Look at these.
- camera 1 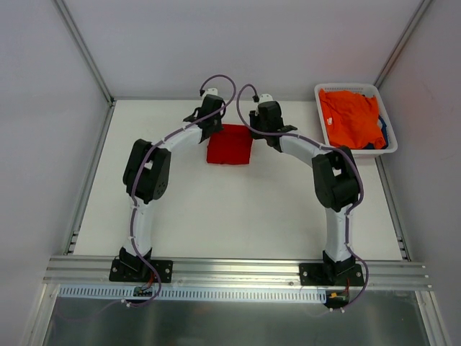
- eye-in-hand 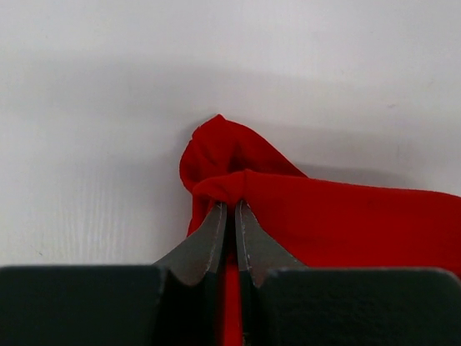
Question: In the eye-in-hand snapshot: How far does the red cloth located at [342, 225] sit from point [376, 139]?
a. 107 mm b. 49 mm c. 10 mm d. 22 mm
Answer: a

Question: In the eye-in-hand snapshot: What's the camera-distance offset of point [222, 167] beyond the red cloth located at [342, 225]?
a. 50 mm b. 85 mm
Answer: a

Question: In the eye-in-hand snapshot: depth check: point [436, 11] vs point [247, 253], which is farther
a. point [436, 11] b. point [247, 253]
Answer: a

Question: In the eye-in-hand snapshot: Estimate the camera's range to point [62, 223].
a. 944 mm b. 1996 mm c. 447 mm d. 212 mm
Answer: d

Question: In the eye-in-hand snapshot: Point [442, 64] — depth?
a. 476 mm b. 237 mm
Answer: b

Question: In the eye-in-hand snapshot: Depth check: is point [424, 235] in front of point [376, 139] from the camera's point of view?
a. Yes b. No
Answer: a

